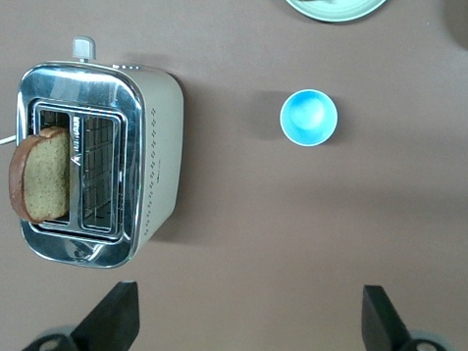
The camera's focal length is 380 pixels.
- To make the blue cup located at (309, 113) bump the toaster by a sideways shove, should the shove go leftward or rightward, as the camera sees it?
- leftward
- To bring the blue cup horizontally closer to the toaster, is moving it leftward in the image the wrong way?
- no
